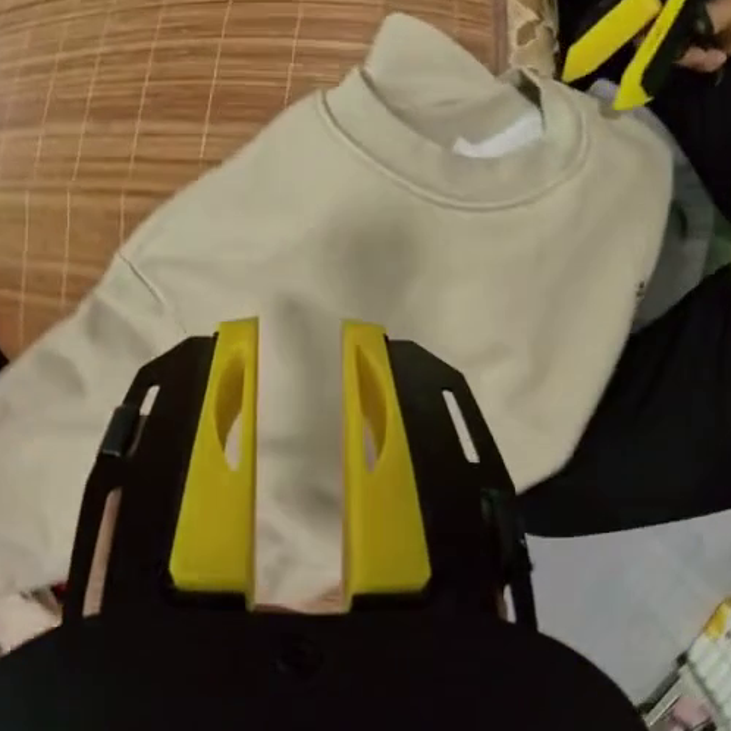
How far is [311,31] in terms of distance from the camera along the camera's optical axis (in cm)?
33.7

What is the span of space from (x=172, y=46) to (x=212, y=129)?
0.119 m

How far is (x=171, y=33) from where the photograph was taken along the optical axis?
32.5 cm

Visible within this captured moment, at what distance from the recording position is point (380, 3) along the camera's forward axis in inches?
13.09

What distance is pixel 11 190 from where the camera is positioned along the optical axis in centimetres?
34.9

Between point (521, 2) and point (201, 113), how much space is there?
381 millimetres

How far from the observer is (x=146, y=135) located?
0.352 metres

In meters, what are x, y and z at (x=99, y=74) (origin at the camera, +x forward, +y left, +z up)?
(0.328, 0.290, 0.329)

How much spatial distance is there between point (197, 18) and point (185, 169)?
7.13 inches

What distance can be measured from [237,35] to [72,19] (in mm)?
232

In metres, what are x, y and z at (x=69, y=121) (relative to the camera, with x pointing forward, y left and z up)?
(0.338, 0.328, 0.278)

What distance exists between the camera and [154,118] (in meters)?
0.348

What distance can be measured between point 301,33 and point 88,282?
0.357 metres

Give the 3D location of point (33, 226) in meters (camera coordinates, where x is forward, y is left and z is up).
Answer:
(0.363, 0.384, 0.159)

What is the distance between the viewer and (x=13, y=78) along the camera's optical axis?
31.2cm

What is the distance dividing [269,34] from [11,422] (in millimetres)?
490

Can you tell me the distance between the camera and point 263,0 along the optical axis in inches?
12.76

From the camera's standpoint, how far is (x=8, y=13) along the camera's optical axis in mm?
283
